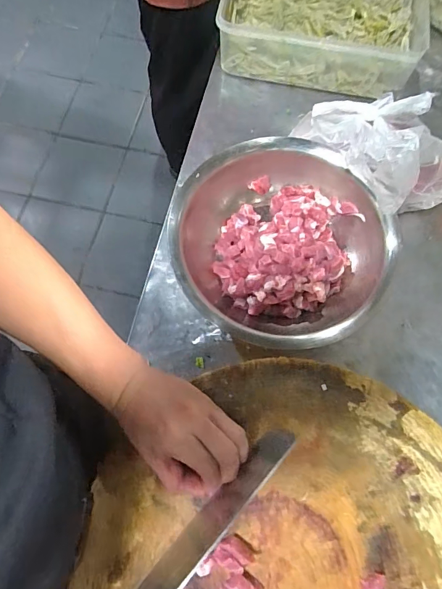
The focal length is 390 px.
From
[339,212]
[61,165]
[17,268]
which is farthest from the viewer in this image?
[61,165]

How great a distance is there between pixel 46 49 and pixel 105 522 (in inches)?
77.25

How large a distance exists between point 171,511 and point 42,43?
6.542ft

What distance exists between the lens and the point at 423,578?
36.1 cm

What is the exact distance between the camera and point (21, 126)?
1638 millimetres

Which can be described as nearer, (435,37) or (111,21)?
(435,37)

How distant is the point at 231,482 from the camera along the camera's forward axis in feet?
1.18

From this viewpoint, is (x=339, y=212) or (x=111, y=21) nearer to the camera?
(x=339, y=212)

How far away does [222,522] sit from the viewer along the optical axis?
1.236 ft

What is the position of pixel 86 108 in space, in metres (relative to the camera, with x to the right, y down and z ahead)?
(-0.547, -0.752, 1.598)

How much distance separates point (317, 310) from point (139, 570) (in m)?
0.39

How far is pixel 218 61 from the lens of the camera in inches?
28.23

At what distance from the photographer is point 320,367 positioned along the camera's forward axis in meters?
0.42

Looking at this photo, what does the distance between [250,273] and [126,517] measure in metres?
0.35

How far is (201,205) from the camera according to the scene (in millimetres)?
646

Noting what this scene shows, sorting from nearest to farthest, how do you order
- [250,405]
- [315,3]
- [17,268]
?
[17,268], [250,405], [315,3]

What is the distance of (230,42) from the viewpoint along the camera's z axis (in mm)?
679

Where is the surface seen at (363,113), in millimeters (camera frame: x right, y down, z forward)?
(207, -263, 572)

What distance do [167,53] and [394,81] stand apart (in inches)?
31.79

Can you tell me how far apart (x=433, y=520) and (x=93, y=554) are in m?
0.32

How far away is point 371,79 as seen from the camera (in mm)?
695

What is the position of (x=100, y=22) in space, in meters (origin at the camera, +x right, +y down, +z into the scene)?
(-0.495, -1.121, 1.625)

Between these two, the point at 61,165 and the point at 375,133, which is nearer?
the point at 375,133
